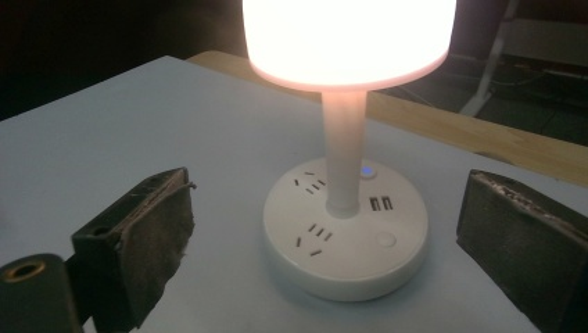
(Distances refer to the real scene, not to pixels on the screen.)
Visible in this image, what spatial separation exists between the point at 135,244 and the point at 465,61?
2288 millimetres

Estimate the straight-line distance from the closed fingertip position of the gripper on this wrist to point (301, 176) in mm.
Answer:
128

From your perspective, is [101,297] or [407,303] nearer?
[101,297]

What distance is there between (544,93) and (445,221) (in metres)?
1.904

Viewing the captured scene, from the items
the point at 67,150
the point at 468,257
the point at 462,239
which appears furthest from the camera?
the point at 67,150

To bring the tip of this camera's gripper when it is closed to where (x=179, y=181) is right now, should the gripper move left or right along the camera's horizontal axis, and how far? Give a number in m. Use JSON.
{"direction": "left", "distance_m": 0.042}

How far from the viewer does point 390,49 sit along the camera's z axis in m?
0.107

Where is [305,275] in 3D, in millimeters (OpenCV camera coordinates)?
(8, 65, 182)

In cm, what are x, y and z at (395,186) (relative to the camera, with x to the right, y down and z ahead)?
(7.7, 1.4, 22.6)

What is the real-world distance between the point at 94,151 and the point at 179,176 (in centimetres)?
31.8

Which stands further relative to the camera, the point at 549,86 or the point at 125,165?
the point at 549,86

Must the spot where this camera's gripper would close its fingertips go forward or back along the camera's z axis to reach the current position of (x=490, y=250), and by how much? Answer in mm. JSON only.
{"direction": "back", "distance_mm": 32}

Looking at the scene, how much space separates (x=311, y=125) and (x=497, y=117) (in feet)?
4.989

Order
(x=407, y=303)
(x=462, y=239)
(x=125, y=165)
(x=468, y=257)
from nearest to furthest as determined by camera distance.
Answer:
(x=462, y=239) < (x=407, y=303) < (x=468, y=257) < (x=125, y=165)

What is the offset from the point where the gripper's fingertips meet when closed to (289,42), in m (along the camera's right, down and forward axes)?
(-0.010, -0.055, 0.000)

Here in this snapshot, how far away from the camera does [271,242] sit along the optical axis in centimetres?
19.9

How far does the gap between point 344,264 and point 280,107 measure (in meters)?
0.247

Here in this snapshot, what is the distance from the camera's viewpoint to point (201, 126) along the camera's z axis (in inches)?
14.33

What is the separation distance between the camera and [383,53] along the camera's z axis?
0.108 m

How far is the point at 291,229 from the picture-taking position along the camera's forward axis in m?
0.203

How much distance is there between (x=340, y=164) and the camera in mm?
178

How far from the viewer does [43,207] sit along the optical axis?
0.278 m

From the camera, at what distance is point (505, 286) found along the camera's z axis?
0.248 feet

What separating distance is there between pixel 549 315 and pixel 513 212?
0.023 metres

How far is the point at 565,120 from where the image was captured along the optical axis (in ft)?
4.696

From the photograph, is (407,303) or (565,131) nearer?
(407,303)

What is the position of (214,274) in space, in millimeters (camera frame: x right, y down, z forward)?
(-56, 76, 215)
